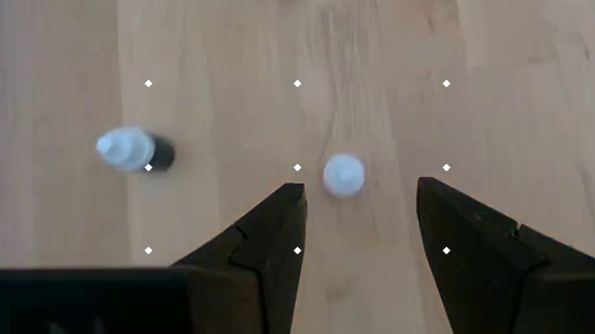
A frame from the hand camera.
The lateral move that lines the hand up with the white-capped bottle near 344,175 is 0.3cm left.
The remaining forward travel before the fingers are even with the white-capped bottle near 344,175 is 4.7cm.
